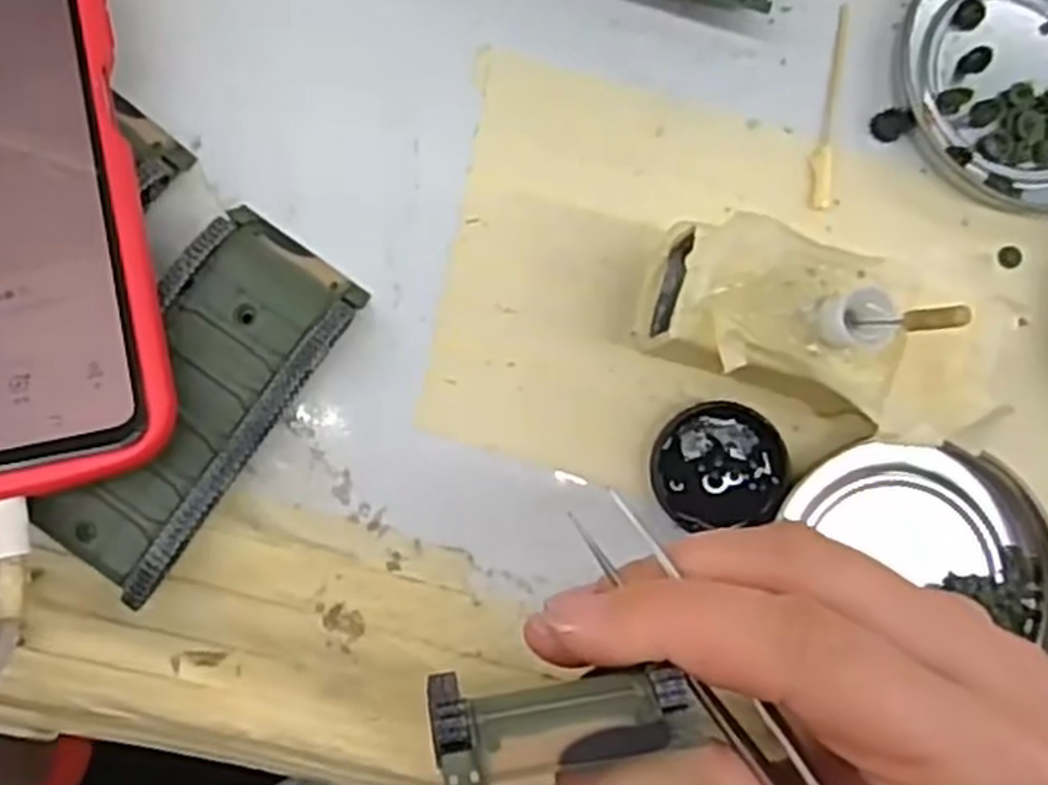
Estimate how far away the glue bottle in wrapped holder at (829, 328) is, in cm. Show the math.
Endpoints: (657, 270), (999, 407)
Actual size ≈ 9.3 cm
Size in the image = √((999 − 657)² + (407 − 270)²) = 368 px
Focal length ≈ 980 px
Distance = focal length × actual size / size in the image = 980 × 9.3 / 368 = 24.8 cm
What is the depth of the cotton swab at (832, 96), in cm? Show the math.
Endpoints: (838, 10), (819, 212)
Actual size ≈ 5.7 cm
Size in the image = √((838 − 819)² + (212 − 10)²) = 203 px
Distance = focal length × actual size / size in the image = 980 × 5.7 / 203 = 27.5 cm
